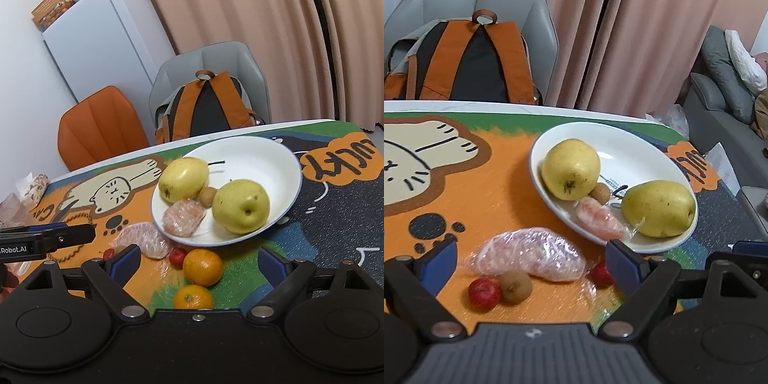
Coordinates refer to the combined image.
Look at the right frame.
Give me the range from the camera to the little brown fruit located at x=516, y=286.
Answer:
21.8 cm
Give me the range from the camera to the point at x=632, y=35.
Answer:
150.5 cm
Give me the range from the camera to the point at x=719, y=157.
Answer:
162.8 cm
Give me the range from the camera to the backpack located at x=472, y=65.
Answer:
58.7 cm
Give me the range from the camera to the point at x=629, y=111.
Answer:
201.6 cm
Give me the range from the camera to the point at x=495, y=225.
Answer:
28.1 cm
